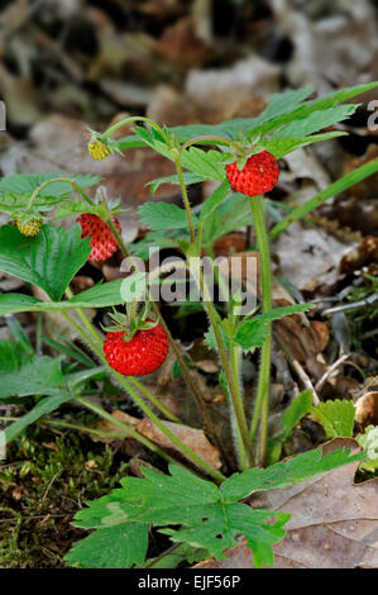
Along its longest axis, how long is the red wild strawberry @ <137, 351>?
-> 0.012 meters
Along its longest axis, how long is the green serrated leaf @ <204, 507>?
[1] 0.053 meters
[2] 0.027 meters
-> [1] 0.053 meters
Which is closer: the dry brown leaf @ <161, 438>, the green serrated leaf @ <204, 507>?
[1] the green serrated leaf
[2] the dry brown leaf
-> [1] the green serrated leaf
